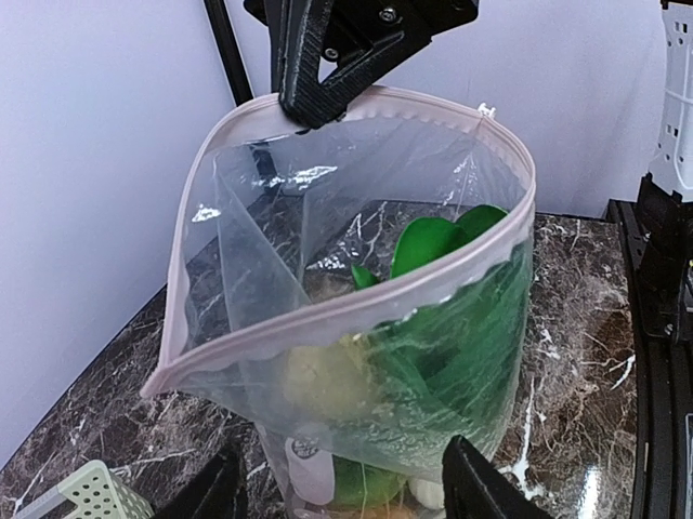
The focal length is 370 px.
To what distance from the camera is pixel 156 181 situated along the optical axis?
60.4 centimetres

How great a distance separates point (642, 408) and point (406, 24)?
1.261ft

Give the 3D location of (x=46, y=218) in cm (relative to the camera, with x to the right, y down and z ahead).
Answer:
(-43.5, -6.2, 43.4)

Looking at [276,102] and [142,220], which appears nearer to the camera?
[276,102]

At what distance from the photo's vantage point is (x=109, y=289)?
1.783 ft

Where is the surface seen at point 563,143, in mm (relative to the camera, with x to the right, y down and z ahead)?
(379, -197, 522)

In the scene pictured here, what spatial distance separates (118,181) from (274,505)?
535 mm

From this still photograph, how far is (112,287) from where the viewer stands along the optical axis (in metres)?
0.547

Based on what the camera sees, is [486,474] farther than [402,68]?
No

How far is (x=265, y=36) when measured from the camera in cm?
65.0

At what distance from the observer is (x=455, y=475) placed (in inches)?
2.76

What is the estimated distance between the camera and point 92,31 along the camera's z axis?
1.417 ft

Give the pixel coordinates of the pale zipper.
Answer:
[326,316]

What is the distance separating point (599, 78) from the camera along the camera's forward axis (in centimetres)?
42.9

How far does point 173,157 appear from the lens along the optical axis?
630mm

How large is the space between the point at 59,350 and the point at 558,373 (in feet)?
2.241

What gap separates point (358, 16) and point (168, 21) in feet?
2.094

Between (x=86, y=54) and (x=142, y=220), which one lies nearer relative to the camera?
(x=86, y=54)
